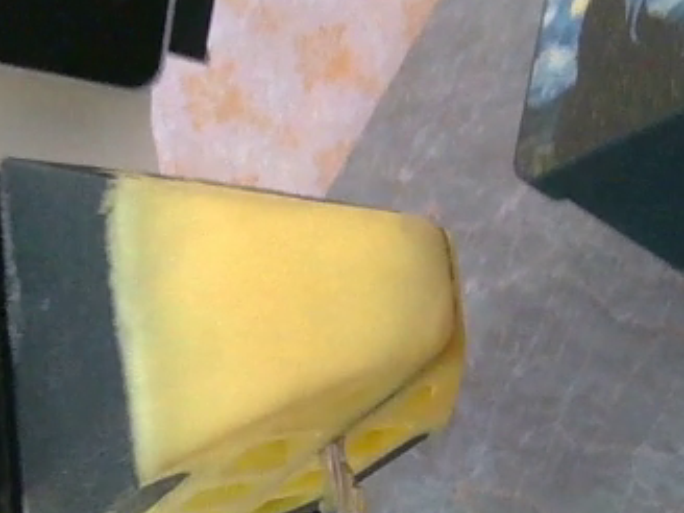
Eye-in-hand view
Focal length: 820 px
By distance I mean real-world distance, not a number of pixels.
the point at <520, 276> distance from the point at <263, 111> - 0.365 m
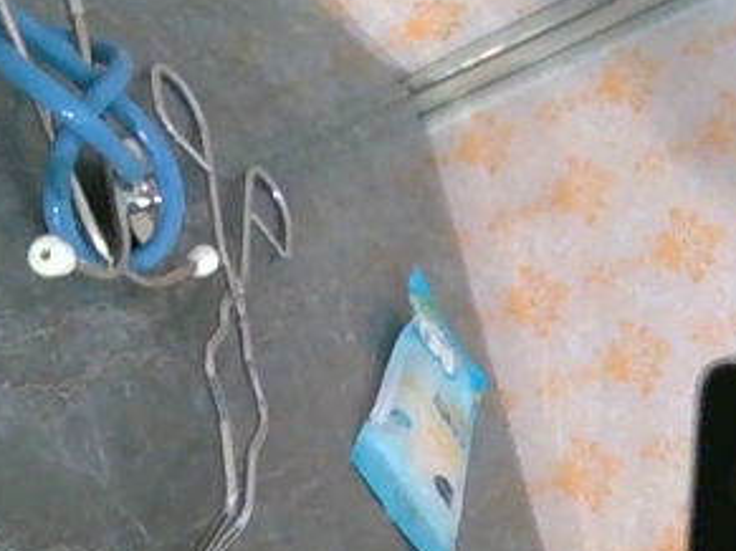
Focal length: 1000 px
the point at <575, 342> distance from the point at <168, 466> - 0.475 m
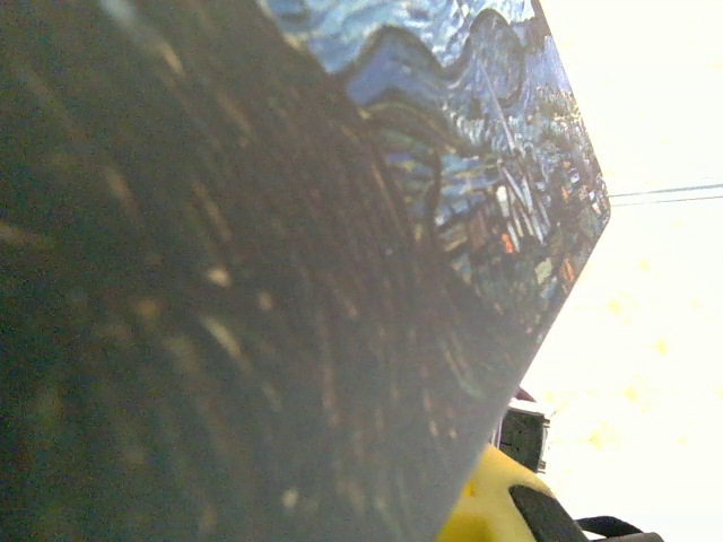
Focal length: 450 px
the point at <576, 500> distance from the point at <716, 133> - 0.581 m
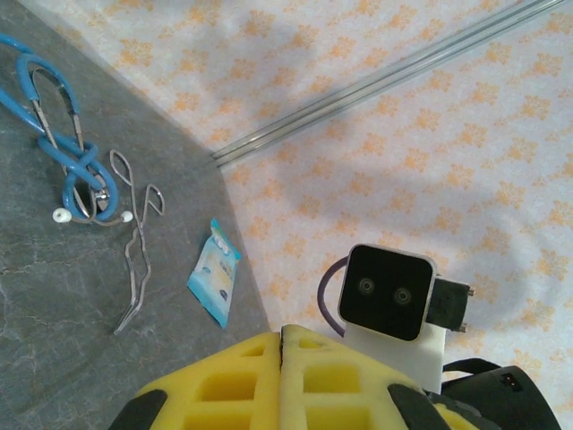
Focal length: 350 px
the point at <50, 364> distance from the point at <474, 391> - 0.287 m
